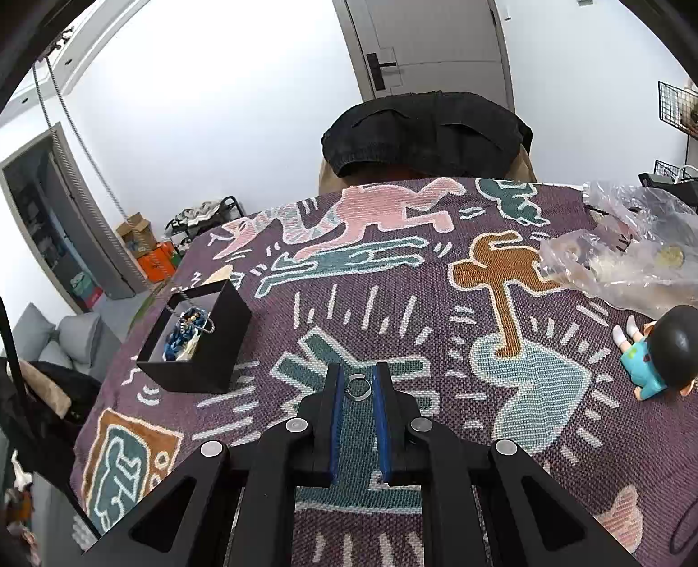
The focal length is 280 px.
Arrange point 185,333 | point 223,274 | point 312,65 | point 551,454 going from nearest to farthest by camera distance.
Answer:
point 551,454 < point 185,333 < point 223,274 < point 312,65

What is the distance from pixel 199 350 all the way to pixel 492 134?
2.055 feet

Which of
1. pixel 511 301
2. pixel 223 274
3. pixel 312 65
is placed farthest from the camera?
pixel 312 65

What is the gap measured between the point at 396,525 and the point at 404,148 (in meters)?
0.648

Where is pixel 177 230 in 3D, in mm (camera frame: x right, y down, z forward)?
(-1259, -408, 1746)

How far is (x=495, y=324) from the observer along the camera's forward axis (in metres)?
0.229

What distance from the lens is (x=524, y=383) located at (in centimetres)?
17.7

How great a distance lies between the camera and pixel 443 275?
292mm

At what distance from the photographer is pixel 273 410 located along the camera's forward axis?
22.2cm

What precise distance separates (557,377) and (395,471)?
0.193m

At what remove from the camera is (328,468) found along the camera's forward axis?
0.061 meters

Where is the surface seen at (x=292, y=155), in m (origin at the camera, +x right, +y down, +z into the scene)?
(-0.353, -0.805, 1.593)

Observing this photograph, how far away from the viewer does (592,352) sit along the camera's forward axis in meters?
0.170

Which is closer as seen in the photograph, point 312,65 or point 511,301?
point 511,301

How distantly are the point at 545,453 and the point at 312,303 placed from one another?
0.903 feet

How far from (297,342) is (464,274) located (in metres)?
0.192

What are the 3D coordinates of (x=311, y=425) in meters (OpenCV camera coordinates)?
(-0.011, 0.042, 0.075)

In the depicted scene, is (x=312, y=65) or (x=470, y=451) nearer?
(x=470, y=451)

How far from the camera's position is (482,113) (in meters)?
0.478

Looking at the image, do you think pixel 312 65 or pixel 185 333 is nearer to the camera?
pixel 185 333

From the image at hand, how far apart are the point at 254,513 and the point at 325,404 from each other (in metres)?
0.048

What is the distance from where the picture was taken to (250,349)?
28.8 cm

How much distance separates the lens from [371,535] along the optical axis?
0.125 meters
